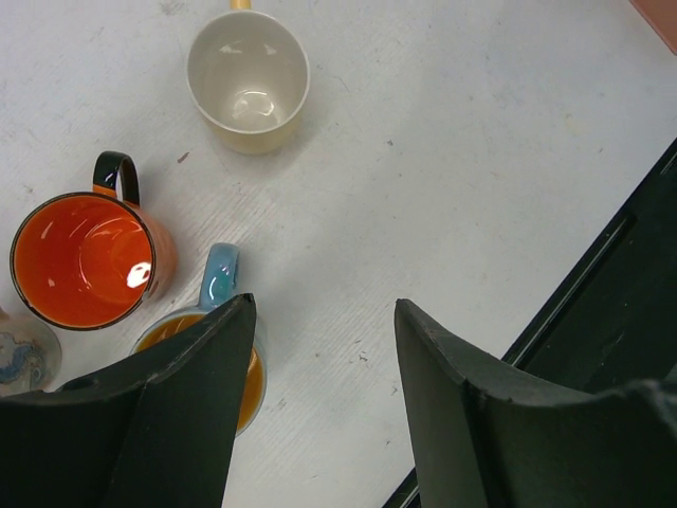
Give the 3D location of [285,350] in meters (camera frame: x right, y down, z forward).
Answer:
(-0.045, 0.081, 0.369)

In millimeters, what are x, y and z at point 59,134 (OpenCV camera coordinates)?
(-227, -102, 338)

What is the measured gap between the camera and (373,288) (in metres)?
0.382

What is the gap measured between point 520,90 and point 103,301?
42.6 centimetres

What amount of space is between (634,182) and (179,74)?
0.458 metres

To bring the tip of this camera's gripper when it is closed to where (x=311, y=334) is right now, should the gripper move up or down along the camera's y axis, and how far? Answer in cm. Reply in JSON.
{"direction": "down", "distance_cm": 5.1}

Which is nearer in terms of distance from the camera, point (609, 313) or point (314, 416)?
point (314, 416)

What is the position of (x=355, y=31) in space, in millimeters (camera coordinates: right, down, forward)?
(18, -209, 379)

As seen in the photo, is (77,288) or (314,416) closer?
(77,288)

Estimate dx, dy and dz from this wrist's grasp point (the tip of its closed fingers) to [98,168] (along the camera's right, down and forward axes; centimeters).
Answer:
(-15.4, -7.7, 12.6)

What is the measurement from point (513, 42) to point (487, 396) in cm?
44.0

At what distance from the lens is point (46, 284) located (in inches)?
11.07

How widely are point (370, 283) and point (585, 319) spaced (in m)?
0.228

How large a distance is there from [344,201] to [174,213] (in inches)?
5.82

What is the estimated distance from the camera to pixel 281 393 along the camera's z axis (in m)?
0.368

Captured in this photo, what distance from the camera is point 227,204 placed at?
0.360 m

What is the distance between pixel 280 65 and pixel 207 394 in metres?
0.274

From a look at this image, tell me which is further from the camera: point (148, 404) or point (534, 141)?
point (534, 141)

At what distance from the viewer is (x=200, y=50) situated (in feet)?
0.875

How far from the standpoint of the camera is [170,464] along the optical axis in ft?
0.259

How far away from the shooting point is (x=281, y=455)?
36.9 centimetres

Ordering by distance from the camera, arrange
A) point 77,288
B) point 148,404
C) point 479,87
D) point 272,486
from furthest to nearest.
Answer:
point 479,87 > point 272,486 > point 77,288 > point 148,404

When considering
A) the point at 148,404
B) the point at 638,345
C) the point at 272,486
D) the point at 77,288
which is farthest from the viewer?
the point at 638,345

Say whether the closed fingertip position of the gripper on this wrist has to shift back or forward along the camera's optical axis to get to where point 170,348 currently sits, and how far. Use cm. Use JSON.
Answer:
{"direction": "back", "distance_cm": 5.4}

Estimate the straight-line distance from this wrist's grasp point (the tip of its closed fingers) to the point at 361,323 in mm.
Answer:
236

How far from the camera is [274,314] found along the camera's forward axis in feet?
1.204

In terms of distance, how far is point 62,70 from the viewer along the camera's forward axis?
338mm
